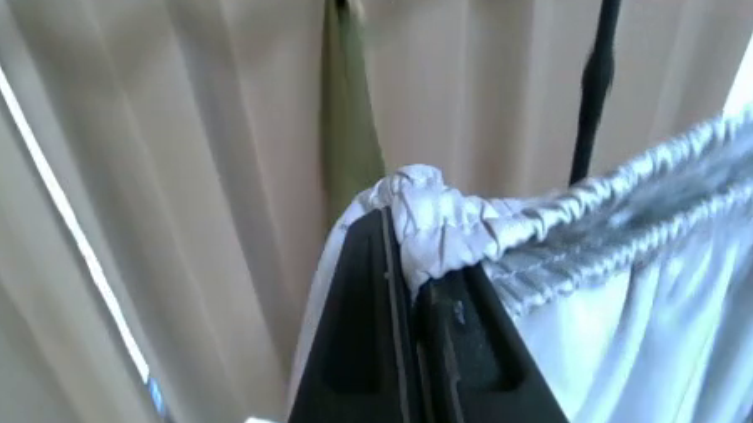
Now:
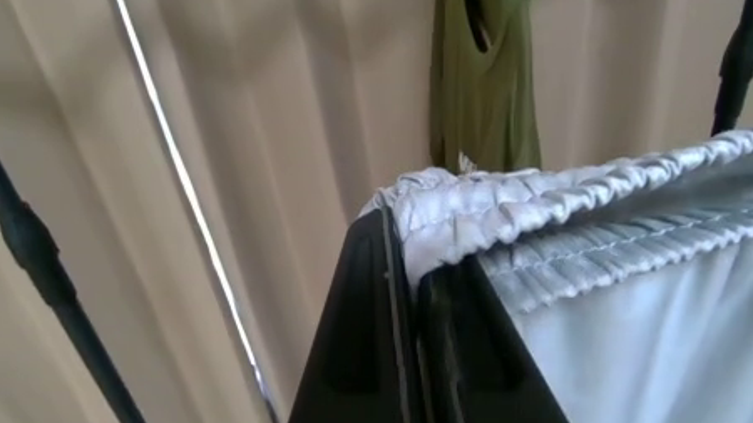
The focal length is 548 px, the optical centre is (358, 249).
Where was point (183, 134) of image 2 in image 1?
[52, 148]
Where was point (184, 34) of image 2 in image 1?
[46, 42]
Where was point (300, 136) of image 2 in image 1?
[183, 146]
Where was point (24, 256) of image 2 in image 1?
out of view
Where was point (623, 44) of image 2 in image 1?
[499, 51]
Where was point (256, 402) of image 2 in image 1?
[152, 419]
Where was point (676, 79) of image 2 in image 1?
[549, 83]
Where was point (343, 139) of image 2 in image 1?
[230, 148]
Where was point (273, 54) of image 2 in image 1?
[148, 62]
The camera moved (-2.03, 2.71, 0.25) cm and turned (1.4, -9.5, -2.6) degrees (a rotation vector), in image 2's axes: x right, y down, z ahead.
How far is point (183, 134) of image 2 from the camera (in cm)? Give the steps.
Same point in image 1: (52, 148)
Lens distortion: small
With the camera's turn undone = (52, 148) rotated by (-1.4, 9.5, 2.6) degrees = (167, 158)
Parallax in y = 158 - 134 = 24 px
Pixels from centre = 158 - 249 = -91 px
Depth = (focal length * move down - pixels from centre * move ahead) / parallax = (548 * 2.71 - (-91) * 0.25) / 24 = (1485.08 - (-22.75)) / 24 = 1507.83 / 24 = 62.8 cm
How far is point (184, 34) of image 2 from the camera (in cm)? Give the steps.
Same point in image 1: (46, 42)
Lens distortion: small
With the camera's turn undone = (46, 42) rotated by (-1.4, 9.5, 2.6) degrees = (167, 61)
Parallax in y = 61 - 34 = 27 px
Pixels from centre = 61 - 249 = -188 px
Depth = (focal length * move down - pixels from centre * move ahead) / parallax = (548 * 2.71 - (-188) * 0.25) / 27 = (1485.08 - (-47)) / 27 = 1532.08 / 27 = 56.7 cm
